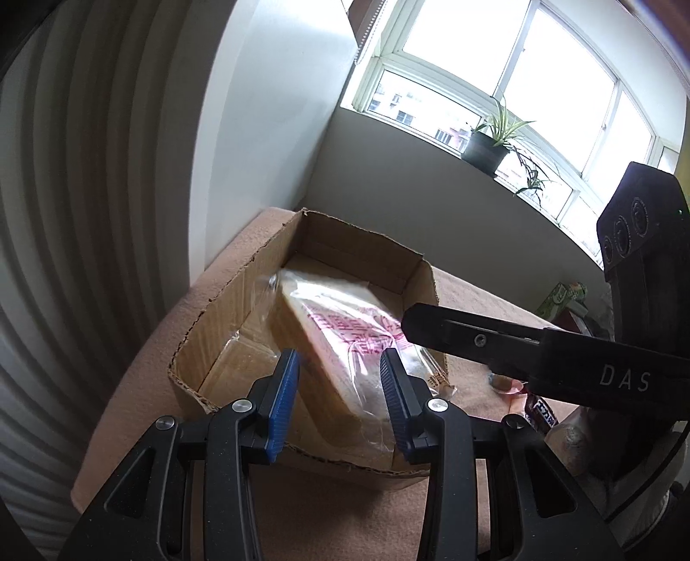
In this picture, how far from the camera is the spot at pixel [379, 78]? 1103 millimeters or so.
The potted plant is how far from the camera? The camera is 646 millimeters from the potted plant.
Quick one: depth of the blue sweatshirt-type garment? I can't spot any blue sweatshirt-type garment.
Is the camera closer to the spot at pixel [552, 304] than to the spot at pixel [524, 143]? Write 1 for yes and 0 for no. 1
